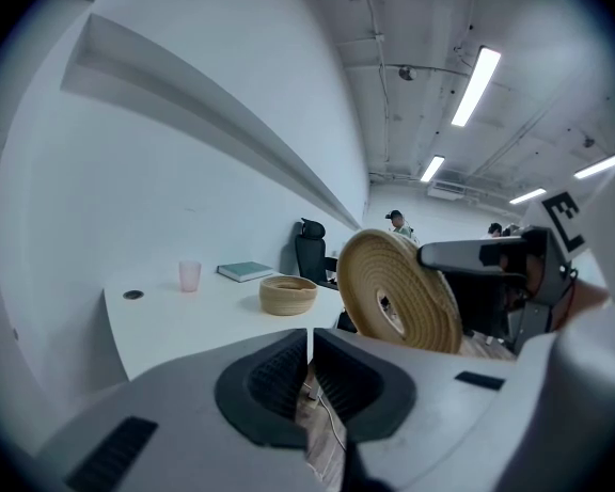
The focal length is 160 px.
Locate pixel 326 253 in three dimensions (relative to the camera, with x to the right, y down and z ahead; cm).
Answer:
(28.1, 11.3, 239.8)

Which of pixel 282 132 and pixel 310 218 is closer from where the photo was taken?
pixel 282 132

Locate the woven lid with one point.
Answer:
(397, 294)

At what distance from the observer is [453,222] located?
3772 millimetres

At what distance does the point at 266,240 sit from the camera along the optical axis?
1081mm

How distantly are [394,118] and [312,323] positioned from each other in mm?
3490

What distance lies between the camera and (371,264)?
208 mm

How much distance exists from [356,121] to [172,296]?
9.931ft

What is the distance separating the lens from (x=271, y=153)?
0.915 metres

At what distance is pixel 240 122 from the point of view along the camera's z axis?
0.616 meters

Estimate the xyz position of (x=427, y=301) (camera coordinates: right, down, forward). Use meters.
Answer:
(0.133, 0.061, 0.148)

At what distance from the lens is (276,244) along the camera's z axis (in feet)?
3.922

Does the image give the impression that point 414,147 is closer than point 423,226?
Yes

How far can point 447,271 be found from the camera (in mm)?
117

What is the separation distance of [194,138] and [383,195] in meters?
5.305

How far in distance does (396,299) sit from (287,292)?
337 mm

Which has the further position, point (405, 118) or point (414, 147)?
point (414, 147)

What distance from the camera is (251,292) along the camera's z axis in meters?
0.613
